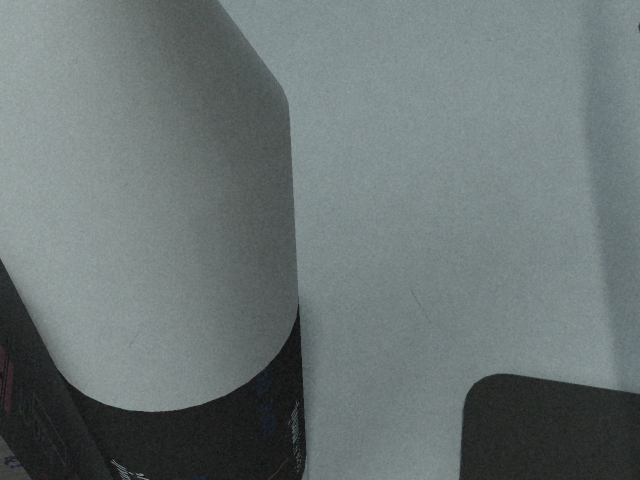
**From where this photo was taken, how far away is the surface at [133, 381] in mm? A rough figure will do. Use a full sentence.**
Judging by eye, the surface at [133, 381] is 196mm from the camera.

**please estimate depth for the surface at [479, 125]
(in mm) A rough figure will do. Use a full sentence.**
The range from the camera to the surface at [479, 125] is 567mm.

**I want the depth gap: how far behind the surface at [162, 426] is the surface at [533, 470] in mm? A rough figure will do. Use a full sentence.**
Relative to the surface at [162, 426], the surface at [533, 470] is further back by 131mm.

